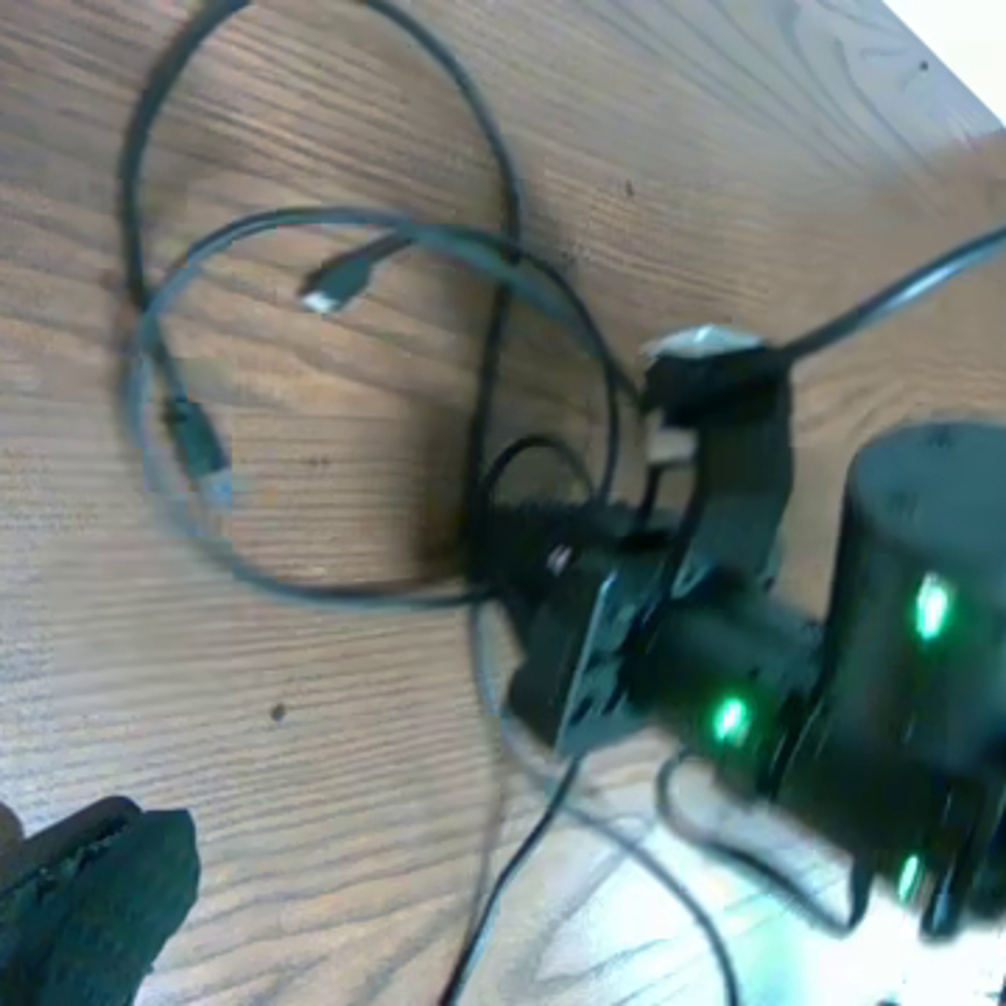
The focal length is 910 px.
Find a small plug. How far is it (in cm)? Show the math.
Location: (194, 437)
Opposite edges: (176, 398), (225, 508)
Span in the image = √((225 − 176)² + (508 − 398)²) = 120 px
Actual span ≈ 3.6 cm
Distance = focal length × actual span / span in the image = 910 × 3.6 / 120 = 27.3 cm
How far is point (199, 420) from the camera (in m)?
0.270
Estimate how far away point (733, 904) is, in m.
0.489
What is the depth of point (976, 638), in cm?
17.2
